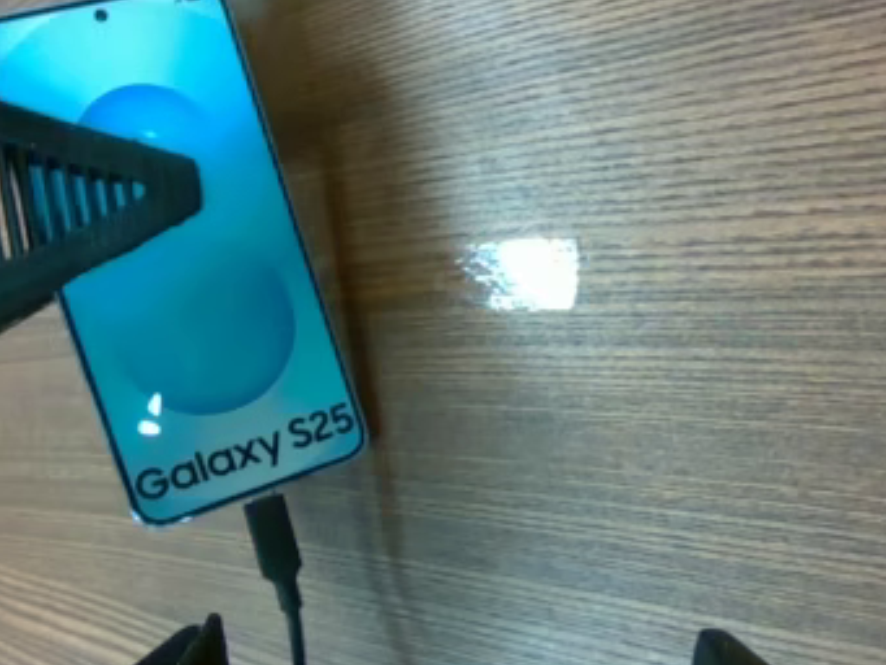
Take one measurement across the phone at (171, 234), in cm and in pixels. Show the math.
Physical span: about 14.0 cm
Opposite edges: (91, 0), (259, 489)
Span in the image = sqrt((259 - 91)^2 + (489 - 0)^2) = 517 px
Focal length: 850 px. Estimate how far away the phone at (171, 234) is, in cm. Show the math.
Distance from the camera = focal length * physical span / span in the image = 850 * 14.0 / 517 = 23.0 cm
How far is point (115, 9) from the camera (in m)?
0.23
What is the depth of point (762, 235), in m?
0.18
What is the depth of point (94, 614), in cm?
35.2
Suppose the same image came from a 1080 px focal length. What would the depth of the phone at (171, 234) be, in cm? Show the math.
Distance from the camera = focal length * physical span / span in the image = 1080 * 14.0 / 517 = 29.2 cm
